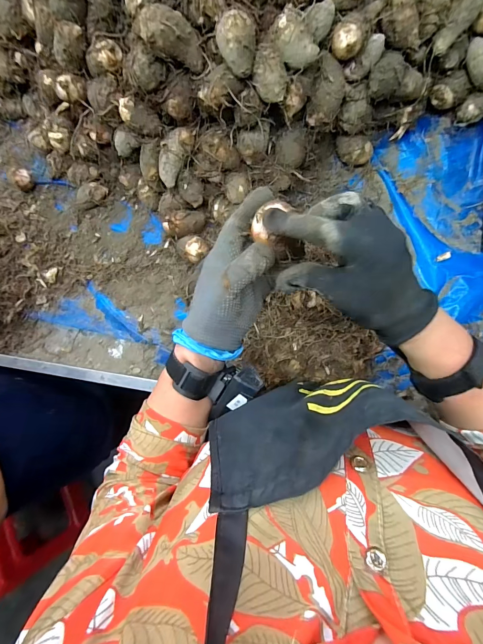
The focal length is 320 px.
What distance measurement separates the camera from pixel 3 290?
565 mm

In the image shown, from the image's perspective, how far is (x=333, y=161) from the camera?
1.680ft

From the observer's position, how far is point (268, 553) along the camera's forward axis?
0.614 feet

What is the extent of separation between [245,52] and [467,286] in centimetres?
42.5

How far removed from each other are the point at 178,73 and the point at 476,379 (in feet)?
1.53

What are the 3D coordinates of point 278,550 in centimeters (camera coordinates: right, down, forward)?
(2.2, 13.5, 18.8)

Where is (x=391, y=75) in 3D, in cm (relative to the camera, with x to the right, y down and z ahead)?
(19.1, -31.4, 40.6)

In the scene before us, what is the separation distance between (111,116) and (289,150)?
0.26m

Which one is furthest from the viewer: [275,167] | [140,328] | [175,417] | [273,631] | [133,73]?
[140,328]

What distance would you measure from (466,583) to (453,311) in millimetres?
385

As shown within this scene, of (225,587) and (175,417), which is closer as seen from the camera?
(225,587)

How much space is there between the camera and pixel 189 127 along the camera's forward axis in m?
0.45

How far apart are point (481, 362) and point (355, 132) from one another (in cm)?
36.4

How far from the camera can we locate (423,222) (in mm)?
486

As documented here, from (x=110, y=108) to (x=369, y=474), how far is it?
536 millimetres

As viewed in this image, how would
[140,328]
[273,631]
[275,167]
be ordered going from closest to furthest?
[273,631]
[275,167]
[140,328]

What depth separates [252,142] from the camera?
1.445ft

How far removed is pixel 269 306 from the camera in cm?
48.0

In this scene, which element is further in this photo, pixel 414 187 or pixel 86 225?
pixel 86 225

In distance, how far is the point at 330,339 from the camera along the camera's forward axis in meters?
0.46

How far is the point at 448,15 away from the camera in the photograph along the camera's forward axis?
402 mm

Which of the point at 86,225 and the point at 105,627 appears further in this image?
the point at 86,225

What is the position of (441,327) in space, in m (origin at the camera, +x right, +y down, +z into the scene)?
(0.168, 0.004, 0.268)
